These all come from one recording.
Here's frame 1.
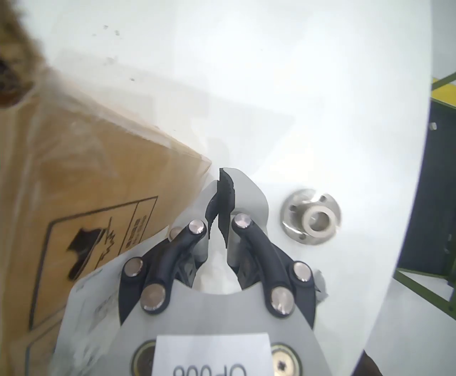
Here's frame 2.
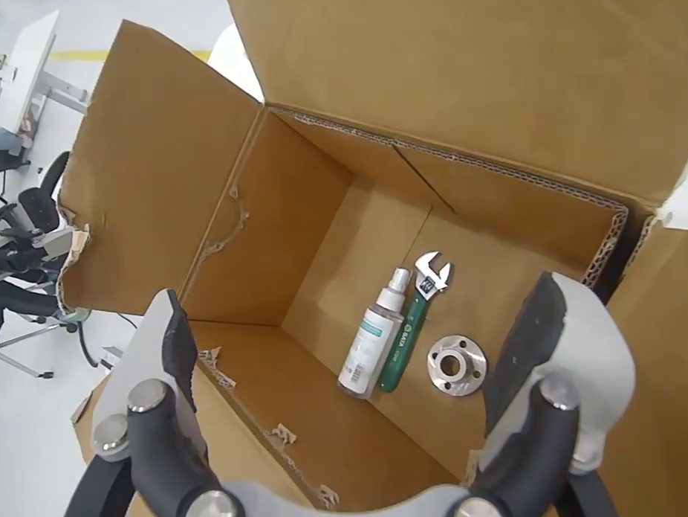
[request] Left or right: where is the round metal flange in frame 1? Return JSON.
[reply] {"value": "right"}
